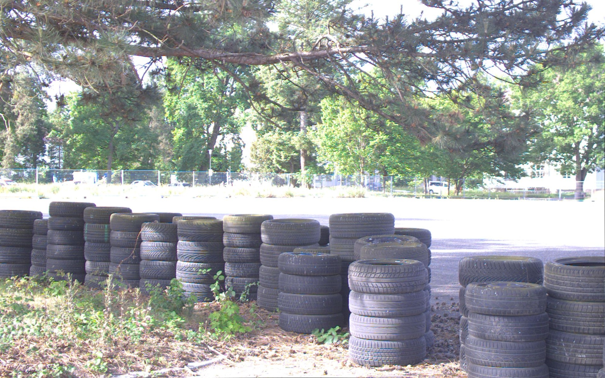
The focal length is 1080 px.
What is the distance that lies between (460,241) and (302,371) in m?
17.1

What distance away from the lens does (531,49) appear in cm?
1041

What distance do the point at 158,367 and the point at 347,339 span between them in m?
2.23

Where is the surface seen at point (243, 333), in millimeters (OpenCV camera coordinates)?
(-518, 1345, 9856)

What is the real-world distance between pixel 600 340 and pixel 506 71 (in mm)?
3544

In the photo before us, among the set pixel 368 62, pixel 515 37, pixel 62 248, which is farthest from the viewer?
pixel 62 248

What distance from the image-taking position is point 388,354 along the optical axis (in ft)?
27.8

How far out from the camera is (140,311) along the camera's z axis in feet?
35.2

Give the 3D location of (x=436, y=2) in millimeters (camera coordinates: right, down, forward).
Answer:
(1457, -1950, 11597)

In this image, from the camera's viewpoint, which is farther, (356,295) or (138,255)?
(138,255)

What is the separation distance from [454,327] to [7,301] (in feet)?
14.6

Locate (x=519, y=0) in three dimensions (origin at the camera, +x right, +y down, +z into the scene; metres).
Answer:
(2.23, -1.87, 10.98)

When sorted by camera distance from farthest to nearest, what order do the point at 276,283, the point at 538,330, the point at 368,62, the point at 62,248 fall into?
the point at 62,248, the point at 276,283, the point at 368,62, the point at 538,330

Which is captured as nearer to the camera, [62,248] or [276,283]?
[276,283]

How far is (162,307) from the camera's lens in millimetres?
10850

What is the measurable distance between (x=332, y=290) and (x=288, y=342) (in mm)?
661

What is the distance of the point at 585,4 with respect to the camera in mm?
11395

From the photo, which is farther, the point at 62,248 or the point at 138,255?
the point at 62,248

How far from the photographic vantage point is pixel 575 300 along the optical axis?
7570 millimetres

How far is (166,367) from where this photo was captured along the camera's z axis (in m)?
8.21

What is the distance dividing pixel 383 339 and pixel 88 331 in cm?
239

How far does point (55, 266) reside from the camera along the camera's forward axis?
564 inches

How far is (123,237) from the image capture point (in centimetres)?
1342
